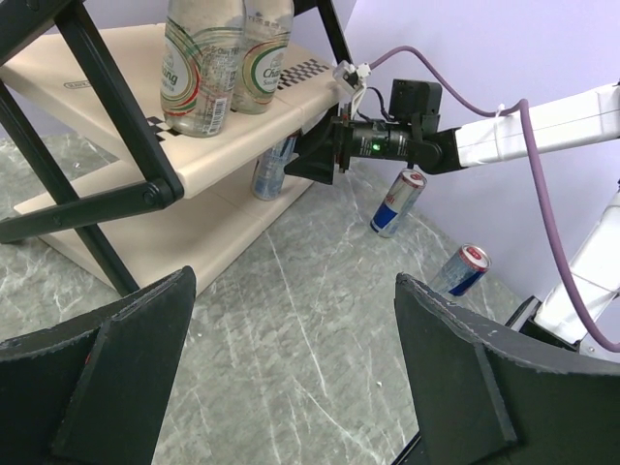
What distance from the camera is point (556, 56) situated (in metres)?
0.645

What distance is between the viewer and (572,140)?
413 mm

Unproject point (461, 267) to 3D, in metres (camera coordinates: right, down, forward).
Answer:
(0.228, 0.049, 0.564)

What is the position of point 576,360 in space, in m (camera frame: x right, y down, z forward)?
(0.048, 0.023, 0.067)

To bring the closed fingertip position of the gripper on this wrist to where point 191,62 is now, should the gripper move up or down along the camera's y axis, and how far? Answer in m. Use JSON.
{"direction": "up", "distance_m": 0.163}

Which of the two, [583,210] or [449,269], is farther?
[583,210]

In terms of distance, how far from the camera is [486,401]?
71 millimetres

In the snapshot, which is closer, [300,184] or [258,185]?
[258,185]

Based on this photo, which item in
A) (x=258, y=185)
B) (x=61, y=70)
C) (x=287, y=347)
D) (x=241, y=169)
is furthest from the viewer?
(x=241, y=169)

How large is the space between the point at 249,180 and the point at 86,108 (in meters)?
0.369

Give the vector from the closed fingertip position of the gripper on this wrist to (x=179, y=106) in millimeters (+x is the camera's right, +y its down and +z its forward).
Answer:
(-111, -134, 192)

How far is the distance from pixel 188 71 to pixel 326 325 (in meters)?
0.376

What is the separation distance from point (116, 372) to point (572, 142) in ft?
1.599

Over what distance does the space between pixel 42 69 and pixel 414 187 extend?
54.4cm

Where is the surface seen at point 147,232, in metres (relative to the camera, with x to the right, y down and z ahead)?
(-0.223, -0.004, 0.523)

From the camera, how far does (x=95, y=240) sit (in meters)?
0.397

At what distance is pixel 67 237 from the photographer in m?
0.471

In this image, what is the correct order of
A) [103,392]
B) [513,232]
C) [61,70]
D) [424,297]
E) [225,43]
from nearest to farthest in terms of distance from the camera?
[103,392], [424,297], [225,43], [61,70], [513,232]

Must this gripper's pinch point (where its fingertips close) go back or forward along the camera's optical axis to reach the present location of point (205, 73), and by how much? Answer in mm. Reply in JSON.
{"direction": "forward", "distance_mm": 174}

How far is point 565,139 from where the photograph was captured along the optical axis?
0.417 m

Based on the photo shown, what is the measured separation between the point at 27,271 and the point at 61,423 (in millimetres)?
477

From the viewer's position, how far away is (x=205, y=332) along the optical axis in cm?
47.4

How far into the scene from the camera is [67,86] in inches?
13.56

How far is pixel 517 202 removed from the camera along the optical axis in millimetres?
752

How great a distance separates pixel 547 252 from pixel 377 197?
0.357m

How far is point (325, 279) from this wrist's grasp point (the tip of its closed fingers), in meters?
0.467

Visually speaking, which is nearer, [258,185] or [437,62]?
[258,185]
